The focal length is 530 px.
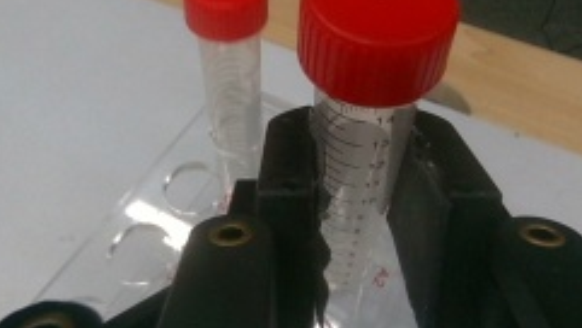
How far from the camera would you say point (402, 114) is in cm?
7.8

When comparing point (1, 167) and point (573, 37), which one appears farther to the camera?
point (573, 37)

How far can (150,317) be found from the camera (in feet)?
0.230

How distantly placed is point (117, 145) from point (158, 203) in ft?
0.361

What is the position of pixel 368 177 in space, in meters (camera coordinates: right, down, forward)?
(0.013, 0.002, 0.089)

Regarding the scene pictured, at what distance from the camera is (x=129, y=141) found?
0.256 metres

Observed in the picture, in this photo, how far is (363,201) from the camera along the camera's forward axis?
3.73 inches

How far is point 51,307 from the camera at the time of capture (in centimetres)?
6.4

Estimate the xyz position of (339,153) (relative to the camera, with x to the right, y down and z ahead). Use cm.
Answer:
(0.8, -0.2, 8.5)

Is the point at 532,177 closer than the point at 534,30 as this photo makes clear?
Yes

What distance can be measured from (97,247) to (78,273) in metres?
0.013

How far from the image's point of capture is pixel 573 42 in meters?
1.195

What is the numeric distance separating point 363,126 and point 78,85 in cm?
23.7

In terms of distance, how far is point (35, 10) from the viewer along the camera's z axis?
315 mm

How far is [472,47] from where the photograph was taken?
0.326 meters

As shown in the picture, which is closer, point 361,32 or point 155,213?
point 361,32

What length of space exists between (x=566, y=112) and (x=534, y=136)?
0.029 m

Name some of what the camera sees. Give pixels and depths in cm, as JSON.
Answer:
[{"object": "red-capped tube", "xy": [370, 114], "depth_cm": 7.6}]
